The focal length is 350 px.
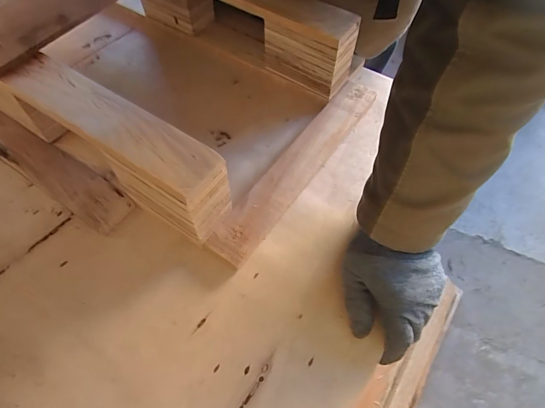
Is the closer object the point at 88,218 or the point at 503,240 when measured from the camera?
the point at 88,218

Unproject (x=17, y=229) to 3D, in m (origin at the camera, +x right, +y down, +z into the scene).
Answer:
(-0.312, 0.032, 0.432)

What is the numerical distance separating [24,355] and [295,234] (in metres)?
0.31

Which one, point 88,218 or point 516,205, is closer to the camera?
point 88,218

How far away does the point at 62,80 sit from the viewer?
0.40m

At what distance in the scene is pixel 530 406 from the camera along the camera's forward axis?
871 millimetres

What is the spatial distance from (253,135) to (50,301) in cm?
32.3

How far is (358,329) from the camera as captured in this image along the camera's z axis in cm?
36.3

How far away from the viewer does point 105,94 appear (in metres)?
0.39

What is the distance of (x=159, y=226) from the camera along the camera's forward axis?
43.2cm

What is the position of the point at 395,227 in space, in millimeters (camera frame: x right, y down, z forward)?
(124, 24, 357)

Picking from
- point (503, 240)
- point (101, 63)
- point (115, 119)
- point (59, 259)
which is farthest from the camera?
point (503, 240)

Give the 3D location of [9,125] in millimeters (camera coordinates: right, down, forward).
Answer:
(-366, -109, 493)

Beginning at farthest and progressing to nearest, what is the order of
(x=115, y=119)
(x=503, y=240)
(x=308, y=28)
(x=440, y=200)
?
(x=503, y=240)
(x=308, y=28)
(x=115, y=119)
(x=440, y=200)

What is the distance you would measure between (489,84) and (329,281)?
245 millimetres

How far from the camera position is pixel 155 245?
16.61 inches

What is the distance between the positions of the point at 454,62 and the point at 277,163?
240mm

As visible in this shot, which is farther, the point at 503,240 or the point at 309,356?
the point at 503,240

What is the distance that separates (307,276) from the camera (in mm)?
404

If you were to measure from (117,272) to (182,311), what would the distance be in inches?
3.50

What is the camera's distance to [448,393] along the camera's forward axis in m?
0.89

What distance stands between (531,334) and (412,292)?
888 millimetres

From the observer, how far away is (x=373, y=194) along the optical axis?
0.37m
